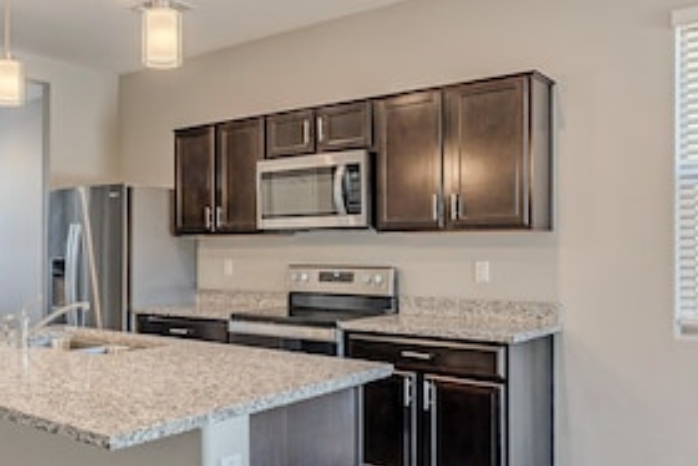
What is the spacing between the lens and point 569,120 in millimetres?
4003

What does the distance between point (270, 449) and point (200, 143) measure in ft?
10.7

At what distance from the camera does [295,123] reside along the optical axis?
453 centimetres

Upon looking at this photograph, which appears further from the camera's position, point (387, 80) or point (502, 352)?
point (387, 80)

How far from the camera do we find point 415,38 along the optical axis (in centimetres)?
448

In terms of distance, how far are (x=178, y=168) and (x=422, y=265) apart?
5.81ft

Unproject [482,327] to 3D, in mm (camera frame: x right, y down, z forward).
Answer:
(612, 463, 3829)

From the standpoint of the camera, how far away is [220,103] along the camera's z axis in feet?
17.3

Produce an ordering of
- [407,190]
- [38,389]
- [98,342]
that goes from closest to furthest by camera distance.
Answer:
[38,389], [98,342], [407,190]

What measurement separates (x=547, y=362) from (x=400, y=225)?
0.99 m

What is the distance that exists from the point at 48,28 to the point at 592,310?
11.6 feet

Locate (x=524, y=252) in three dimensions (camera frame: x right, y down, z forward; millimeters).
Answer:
(858, 110, 4109)

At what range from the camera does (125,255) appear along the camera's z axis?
486 centimetres

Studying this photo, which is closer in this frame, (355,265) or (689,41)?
(689,41)

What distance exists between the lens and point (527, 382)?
3678mm

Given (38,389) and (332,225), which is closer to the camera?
(38,389)

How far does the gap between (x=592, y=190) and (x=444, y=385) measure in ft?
3.91

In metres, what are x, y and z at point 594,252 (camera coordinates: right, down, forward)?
(1.14, 0.10, 3.93)

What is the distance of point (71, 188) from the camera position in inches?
201

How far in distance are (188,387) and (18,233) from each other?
4.92 metres

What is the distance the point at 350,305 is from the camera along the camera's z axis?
462 centimetres

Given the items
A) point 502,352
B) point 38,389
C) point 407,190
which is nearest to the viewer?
point 38,389

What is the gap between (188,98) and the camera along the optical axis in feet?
17.9
